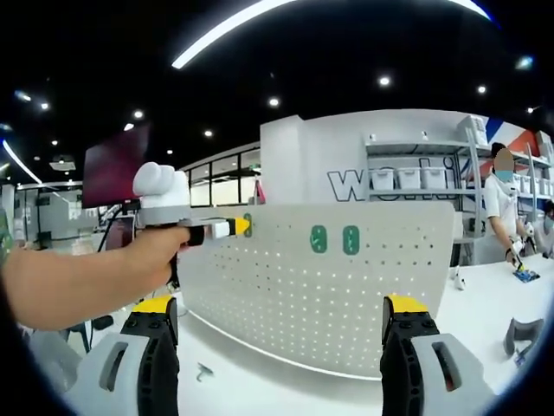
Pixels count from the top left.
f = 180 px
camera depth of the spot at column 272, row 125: 9.2 feet
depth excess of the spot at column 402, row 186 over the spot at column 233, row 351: 4.3 feet
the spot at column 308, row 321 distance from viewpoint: 1.0 feet
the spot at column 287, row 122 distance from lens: 8.7 feet
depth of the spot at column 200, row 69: 6.1 feet
